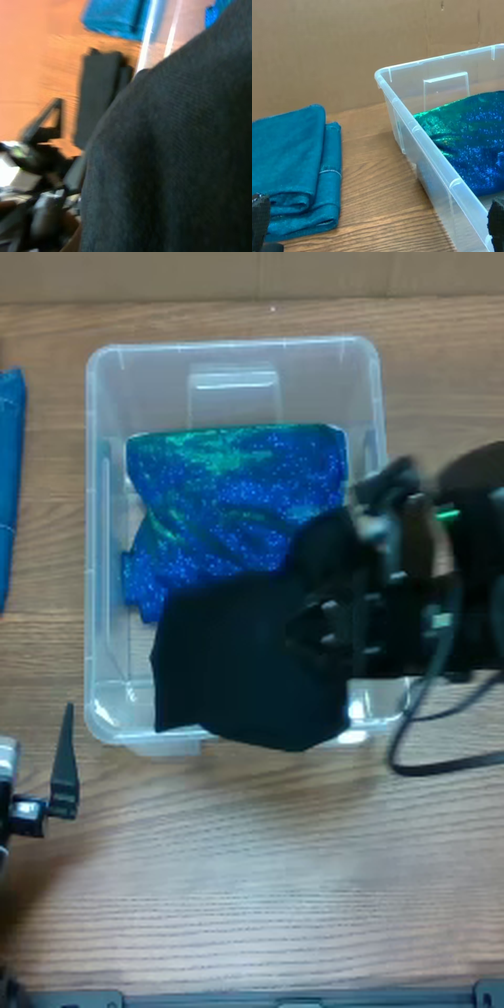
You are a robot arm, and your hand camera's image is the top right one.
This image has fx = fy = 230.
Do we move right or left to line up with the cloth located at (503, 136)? right
